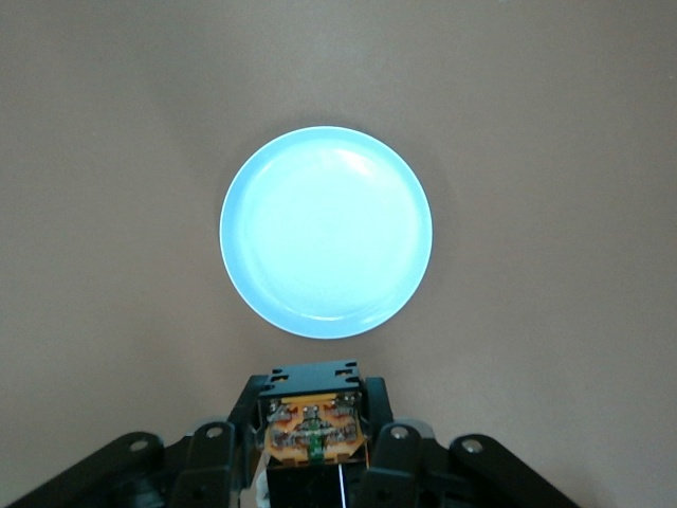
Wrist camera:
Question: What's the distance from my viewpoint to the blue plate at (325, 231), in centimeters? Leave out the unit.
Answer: 37.6

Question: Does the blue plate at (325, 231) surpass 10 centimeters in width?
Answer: Yep.

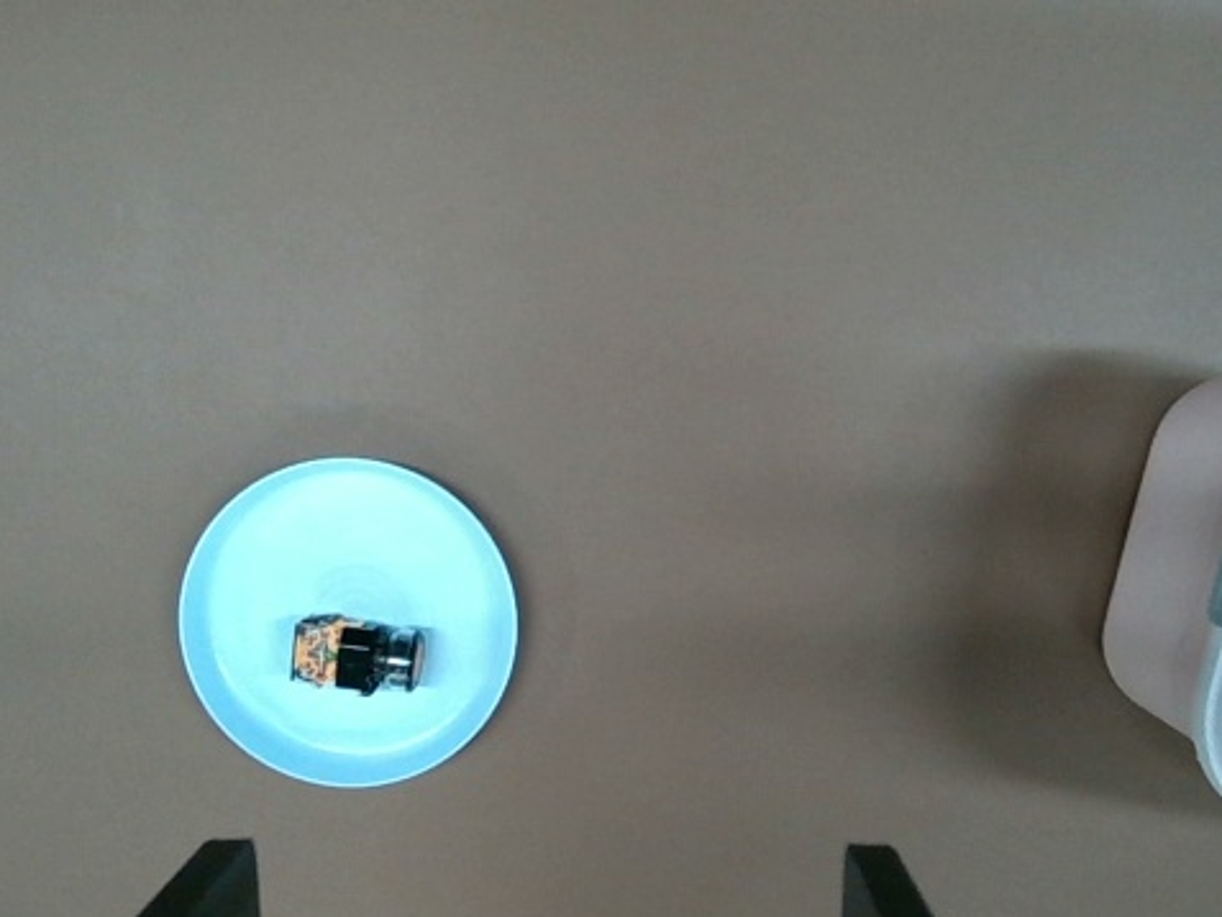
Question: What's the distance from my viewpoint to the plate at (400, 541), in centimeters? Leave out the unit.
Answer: 55.6

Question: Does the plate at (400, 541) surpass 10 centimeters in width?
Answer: Yep.

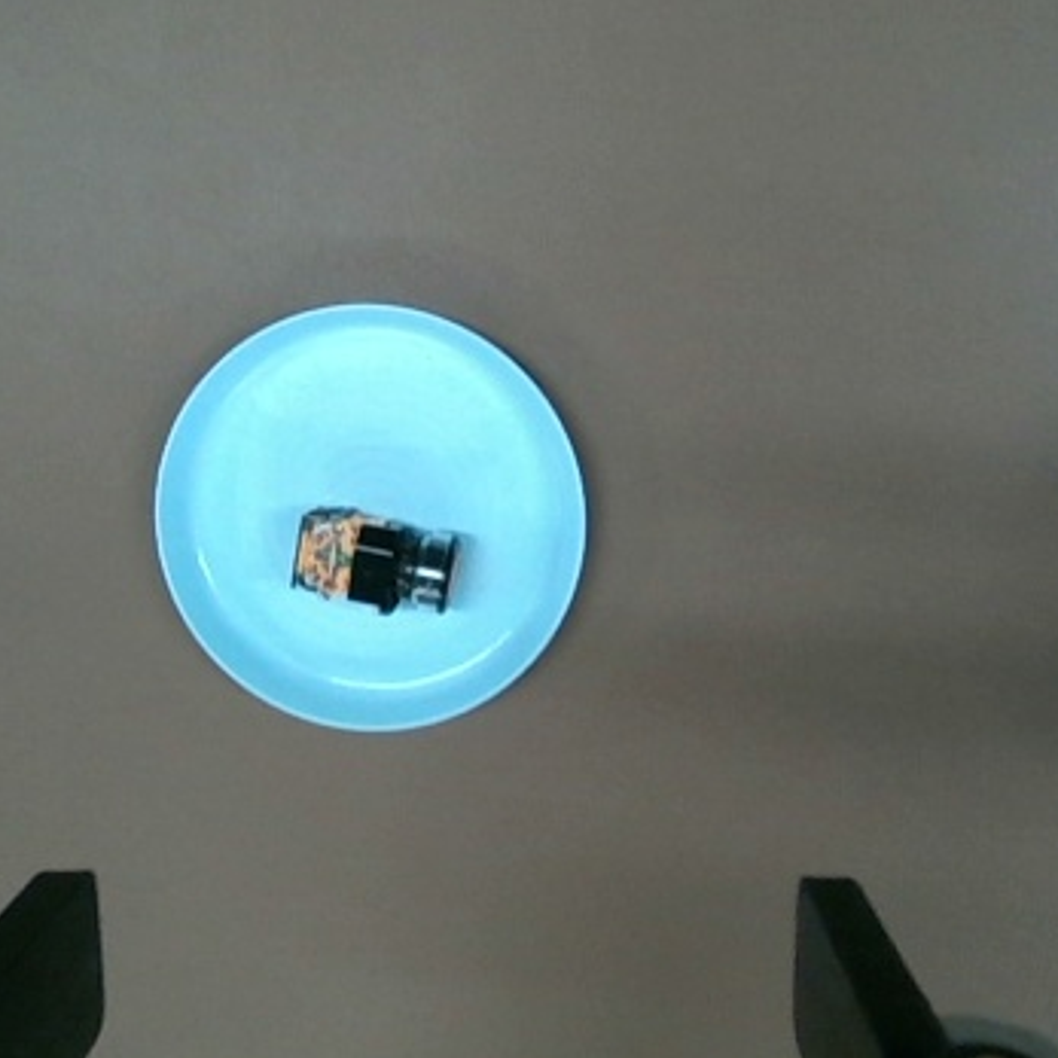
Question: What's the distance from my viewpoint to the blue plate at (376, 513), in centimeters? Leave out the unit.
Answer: 52.1

